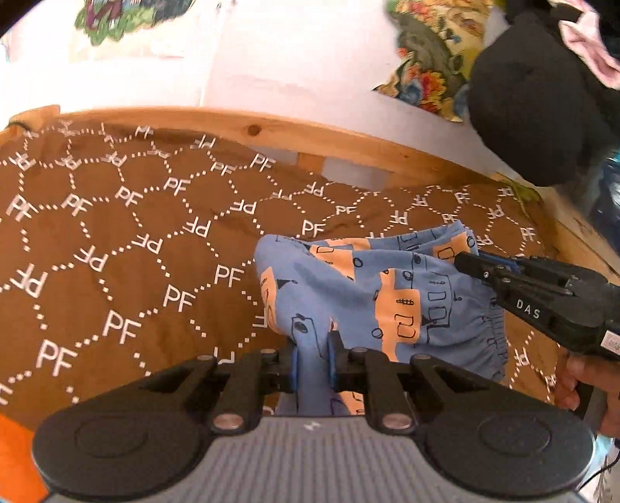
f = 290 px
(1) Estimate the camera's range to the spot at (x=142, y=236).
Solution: about 275 mm
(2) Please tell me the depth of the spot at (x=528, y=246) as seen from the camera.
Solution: about 402 mm
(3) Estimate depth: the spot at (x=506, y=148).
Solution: about 349 mm
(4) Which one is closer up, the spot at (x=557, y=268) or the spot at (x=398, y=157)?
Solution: the spot at (x=557, y=268)
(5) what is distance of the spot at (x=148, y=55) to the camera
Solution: about 332 mm
